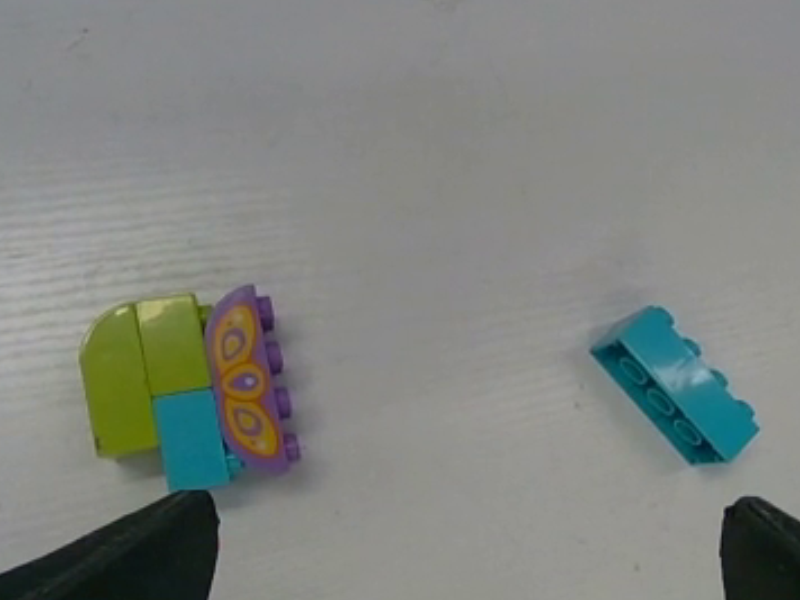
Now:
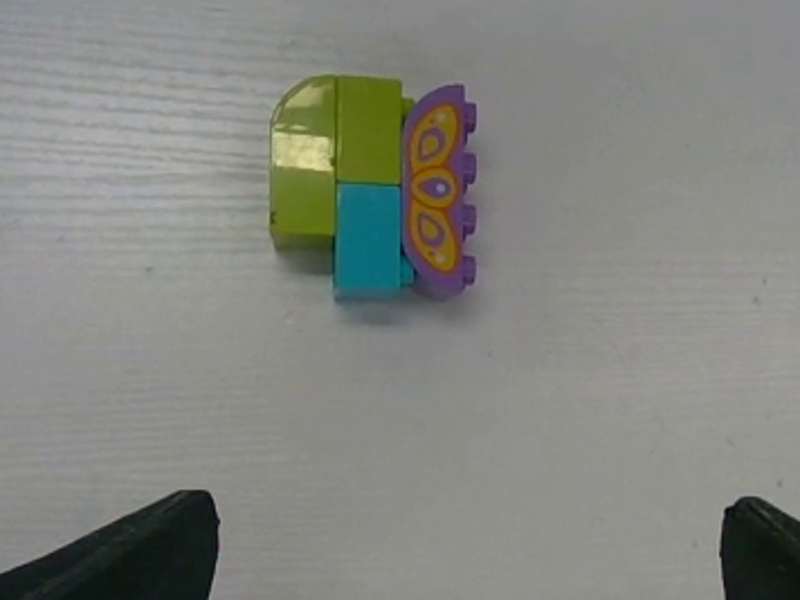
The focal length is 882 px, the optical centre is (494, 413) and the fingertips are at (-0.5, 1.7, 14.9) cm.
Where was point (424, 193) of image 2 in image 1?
[235, 389]
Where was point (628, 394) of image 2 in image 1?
[475, 520]
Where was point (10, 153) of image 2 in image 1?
out of view
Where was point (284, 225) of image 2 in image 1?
[110, 448]
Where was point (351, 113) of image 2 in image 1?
[153, 332]
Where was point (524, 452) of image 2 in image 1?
[387, 596]
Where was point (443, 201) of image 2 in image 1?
[255, 392]
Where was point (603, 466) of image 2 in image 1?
[467, 591]
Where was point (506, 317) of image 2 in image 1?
[342, 479]
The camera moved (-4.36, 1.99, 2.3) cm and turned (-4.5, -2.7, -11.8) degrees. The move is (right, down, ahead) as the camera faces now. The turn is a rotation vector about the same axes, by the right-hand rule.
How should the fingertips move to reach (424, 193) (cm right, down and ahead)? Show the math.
Match in image 1: (235, 389)
Lens distortion: small
Without the rotation = (235, 389) rotated by (4.5, 2.7, 11.8) degrees = (295, 272)
Parallax in x = 295 - 424 = -129 px
Pixels from centre = 295 - 494 = -199 px
Depth = (focal length * move right - pixels from centre * move ahead) / parallax = (882 * (-4.36) - (-199) * 2.3) / (-129) = (-3845.52 - (-457.7)) / (-129) = -3387.82 / (-129) = 26.3 cm
Right of the camera = (x - centre x) * depth / focal length = (424 - 494) * 26.3 / 882 = -2.1 cm
Down from the camera = (y - centre y) * depth / focal length = (193 - 413) * 26.3 / 882 = -6.6 cm
Offset = (right, down, depth) - fingertips = (-2.1, -6.6, 26.3) - (-0.5, 1.7, 14.9) = (-1.6, -8.3, 11.4) cm
If I closed now, would that point be between the fingertips? no
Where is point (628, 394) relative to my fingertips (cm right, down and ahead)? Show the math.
Match in image 1: (475, 520)
Lens distortion: small
Without the rotation = (475, 520) rotated by (4.5, 2.7, 11.8) degrees = (502, 449)
Parallax in x = 502 - 628 = -126 px
Pixels from centre = 502 - 494 = 8 px
Depth = (focal length * move right - pixels from centre * move ahead) / parallax = (882 * (-4.36) - 8 * 2.3) / (-126) = (-3845.52 - 18.4) / (-126) = -3863.92 / (-126) = 30.7 cm
Right of the camera = (x - centre x) * depth / focal length = (628 - 494) * 30.7 / 882 = 4.7 cm
Down from the camera = (y - centre y) * depth / focal length = (394 - 413) * 30.7 / 882 = -0.7 cm
Offset = (right, down, depth) - fingertips = (4.7, -0.7, 30.7) - (-0.5, 1.7, 14.9) = (5.2, -2.4, 15.8) cm
If I closed now, would that point be between the fingertips? no
